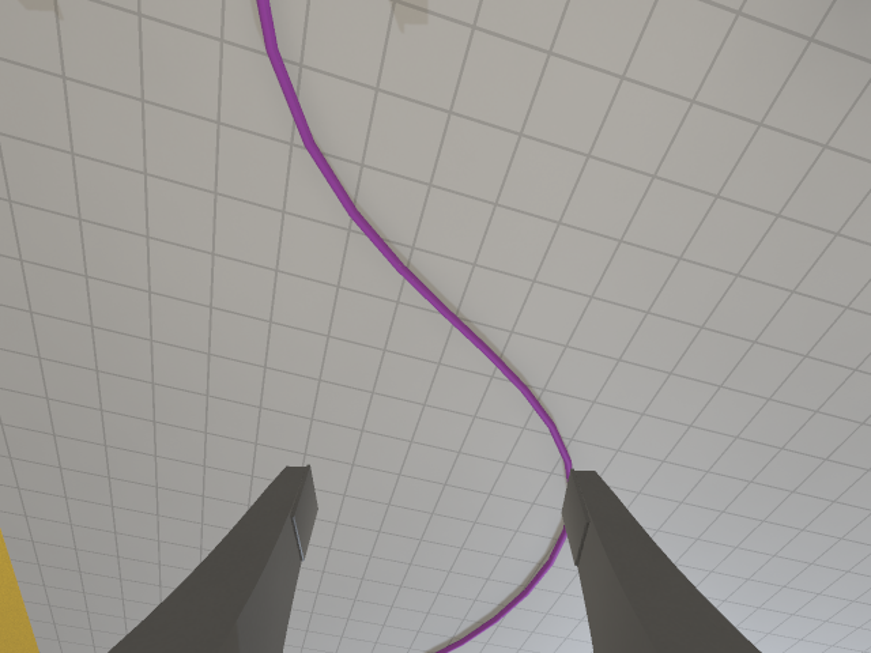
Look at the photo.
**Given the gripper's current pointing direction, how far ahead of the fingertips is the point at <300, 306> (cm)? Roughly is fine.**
5 centimeters

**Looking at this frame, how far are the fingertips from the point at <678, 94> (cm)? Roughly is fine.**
12 centimeters

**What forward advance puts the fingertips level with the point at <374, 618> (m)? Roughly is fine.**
0.05 meters

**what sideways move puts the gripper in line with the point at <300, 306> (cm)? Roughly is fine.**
left 5 centimeters

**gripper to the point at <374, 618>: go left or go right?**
left

